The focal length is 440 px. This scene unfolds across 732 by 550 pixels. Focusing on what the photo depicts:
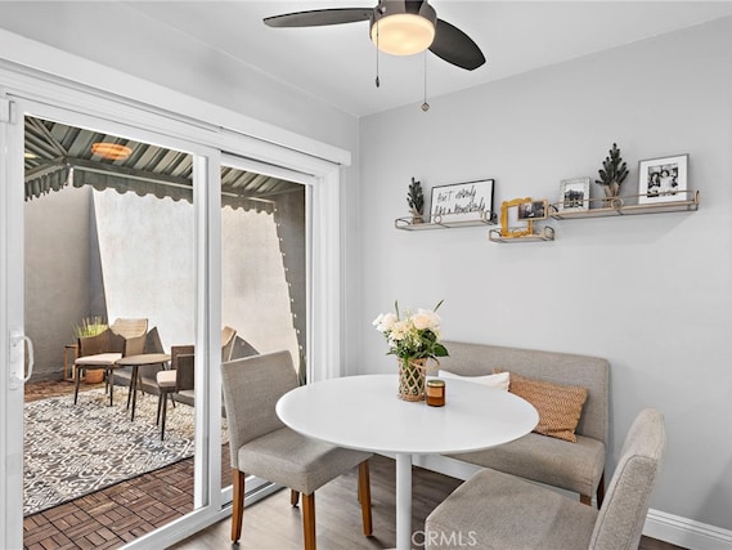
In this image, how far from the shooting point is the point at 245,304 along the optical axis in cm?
276

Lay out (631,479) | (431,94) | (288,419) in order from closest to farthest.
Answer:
(631,479), (288,419), (431,94)

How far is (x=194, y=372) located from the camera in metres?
2.45

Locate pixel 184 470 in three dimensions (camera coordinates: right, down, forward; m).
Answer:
(-0.99, 1.07, 2.42)

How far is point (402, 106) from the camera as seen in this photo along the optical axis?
325cm

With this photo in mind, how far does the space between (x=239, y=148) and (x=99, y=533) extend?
6.75 ft

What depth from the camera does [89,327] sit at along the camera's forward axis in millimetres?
2058

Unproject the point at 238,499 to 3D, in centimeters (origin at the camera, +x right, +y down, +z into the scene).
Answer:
(-63, 111, 221)

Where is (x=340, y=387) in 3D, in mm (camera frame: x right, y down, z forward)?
(-125, 544, 2157)

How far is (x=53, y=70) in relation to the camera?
177cm

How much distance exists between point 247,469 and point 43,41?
2.06 metres

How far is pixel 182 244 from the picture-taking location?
2.40 m

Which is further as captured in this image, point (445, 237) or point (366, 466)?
point (445, 237)

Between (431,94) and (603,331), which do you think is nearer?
(603,331)

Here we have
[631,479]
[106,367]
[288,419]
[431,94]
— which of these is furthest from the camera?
[431,94]

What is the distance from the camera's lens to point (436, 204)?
305 cm

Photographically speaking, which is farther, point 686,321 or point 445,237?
point 445,237

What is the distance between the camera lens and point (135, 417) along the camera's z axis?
2.25 m

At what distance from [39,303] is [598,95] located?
296cm

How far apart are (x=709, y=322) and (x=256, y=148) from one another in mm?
2590

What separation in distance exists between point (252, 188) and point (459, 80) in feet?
4.90

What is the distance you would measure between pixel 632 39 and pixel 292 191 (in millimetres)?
2184

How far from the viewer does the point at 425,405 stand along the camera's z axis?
6.16 feet
